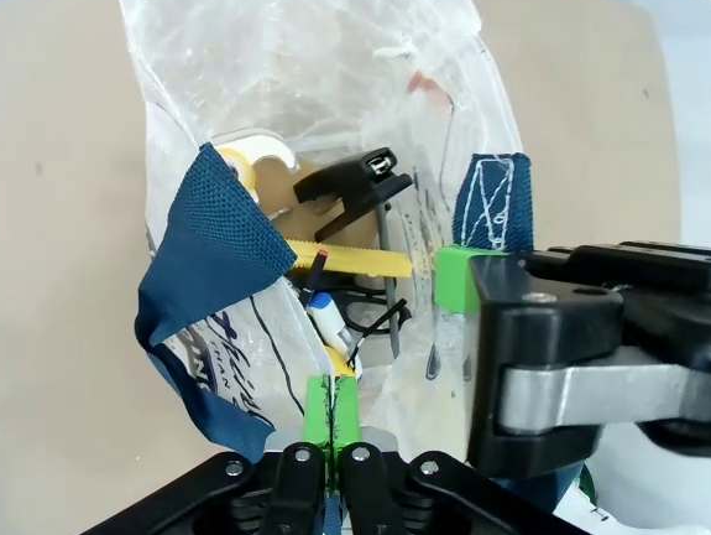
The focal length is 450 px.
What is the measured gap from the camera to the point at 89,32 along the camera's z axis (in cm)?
32.5

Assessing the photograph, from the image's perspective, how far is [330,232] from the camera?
1.274 feet

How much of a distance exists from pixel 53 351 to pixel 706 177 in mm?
970

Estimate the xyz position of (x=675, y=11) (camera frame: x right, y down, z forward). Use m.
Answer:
(0.625, -0.491, 0.601)

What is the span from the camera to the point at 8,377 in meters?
0.34

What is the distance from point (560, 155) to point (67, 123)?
1.722ft

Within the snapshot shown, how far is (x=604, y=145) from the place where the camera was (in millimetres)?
499

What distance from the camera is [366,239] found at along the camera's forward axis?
41.9 centimetres

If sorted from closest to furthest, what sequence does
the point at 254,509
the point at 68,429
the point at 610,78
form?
1. the point at 254,509
2. the point at 68,429
3. the point at 610,78

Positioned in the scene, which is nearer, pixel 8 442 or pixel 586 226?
pixel 8 442

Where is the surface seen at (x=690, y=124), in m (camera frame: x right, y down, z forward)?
(0.606, -0.255, 0.616)

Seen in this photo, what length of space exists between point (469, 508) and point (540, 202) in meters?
0.46

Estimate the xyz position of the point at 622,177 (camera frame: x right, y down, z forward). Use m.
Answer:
(0.357, -0.119, 0.517)

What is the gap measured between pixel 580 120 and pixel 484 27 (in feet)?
0.55

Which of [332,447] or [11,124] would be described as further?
[11,124]

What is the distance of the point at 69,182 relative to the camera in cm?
34.2

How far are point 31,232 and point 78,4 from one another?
22.3 cm

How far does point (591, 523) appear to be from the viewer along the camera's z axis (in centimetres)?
54.6

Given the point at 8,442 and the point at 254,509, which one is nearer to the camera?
the point at 254,509

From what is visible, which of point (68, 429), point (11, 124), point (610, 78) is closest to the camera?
point (11, 124)

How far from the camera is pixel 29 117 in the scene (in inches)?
12.61

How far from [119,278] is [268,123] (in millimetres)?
193

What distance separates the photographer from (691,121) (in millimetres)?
612
